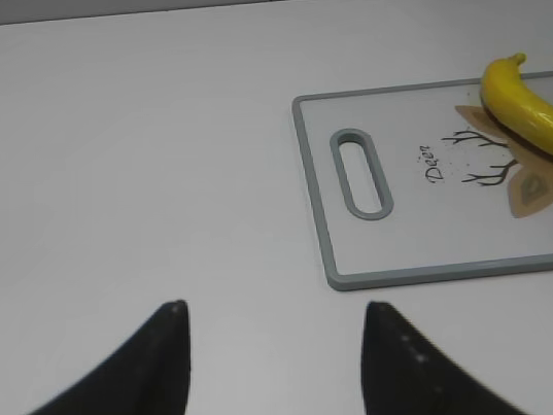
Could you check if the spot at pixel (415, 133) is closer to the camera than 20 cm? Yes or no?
No
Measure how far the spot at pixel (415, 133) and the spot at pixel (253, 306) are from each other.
22.9 cm
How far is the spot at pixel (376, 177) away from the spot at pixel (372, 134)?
5.6 cm
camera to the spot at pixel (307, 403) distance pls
33.0 cm
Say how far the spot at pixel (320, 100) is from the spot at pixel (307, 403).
29.8 cm
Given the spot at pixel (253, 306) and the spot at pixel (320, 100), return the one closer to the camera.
The spot at pixel (253, 306)
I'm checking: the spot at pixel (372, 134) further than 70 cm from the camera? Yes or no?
No
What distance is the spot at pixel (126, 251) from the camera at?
40.7 cm
